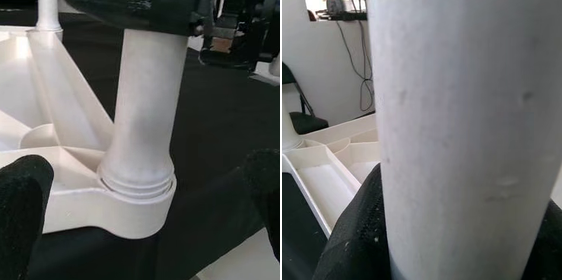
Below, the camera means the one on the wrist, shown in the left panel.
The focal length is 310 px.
Of the two, the socket collar at (x=140, y=215) and the spot at (x=148, y=0), the one nearest the camera is the spot at (x=148, y=0).
The distance from the camera to the spot at (x=87, y=278) is 22.1 centimeters.
The range from the camera to the spot at (x=275, y=208) is 8.4 centimeters.
The depth at the spot at (x=164, y=261) is 27.0 centimeters.
Measured in 3D, the distance from the socket collar at (x=140, y=215) to the spot at (x=87, y=278) is 6.1 centimeters.
The spot at (x=167, y=100) sits 18.3 centimeters from the camera.
Of the spot at (x=148, y=84) and the spot at (x=63, y=152), the lower depth value goes to the spot at (x=148, y=84).
The straight-line distance between the spot at (x=167, y=100) and the spot at (x=275, y=208) is 10.9 centimeters.
